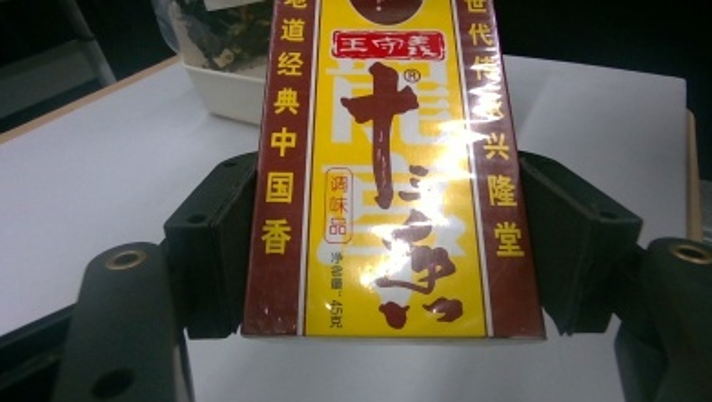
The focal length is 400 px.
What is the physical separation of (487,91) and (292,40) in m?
0.046

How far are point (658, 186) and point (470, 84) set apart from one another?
0.755 ft

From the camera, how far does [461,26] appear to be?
0.306 ft

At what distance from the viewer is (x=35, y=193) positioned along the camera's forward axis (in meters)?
0.292

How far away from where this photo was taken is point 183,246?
65 mm

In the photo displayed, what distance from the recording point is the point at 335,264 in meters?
0.073

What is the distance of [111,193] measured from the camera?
285mm

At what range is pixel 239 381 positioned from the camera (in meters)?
0.171

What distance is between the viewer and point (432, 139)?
0.271 ft

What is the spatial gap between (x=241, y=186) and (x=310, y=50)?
0.037 meters

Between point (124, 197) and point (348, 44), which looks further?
point (124, 197)

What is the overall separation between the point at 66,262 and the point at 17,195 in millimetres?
105

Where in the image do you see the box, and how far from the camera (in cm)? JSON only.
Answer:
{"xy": [385, 166], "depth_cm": 8.0}

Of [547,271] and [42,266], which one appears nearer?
[547,271]

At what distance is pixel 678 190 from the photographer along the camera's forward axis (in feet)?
0.796

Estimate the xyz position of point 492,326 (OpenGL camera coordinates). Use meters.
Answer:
(0.024, -0.022, -0.070)

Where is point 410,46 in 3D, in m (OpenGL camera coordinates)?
(0.013, 0.036, -0.091)

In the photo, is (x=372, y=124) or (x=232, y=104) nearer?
(x=372, y=124)
